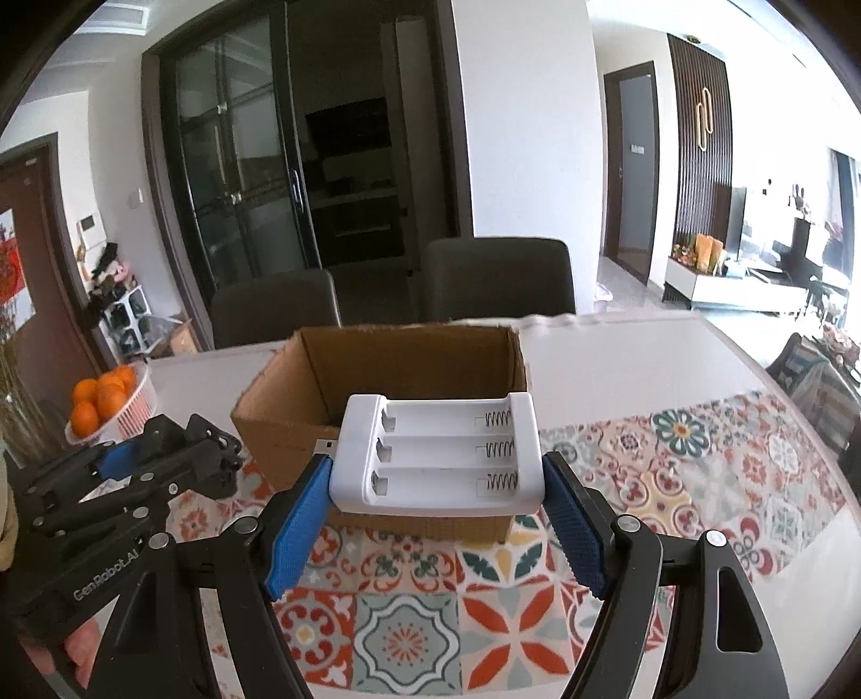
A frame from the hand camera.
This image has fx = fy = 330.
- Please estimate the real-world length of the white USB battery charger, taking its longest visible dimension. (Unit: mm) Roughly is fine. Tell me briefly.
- Roughly 74 millimeters.
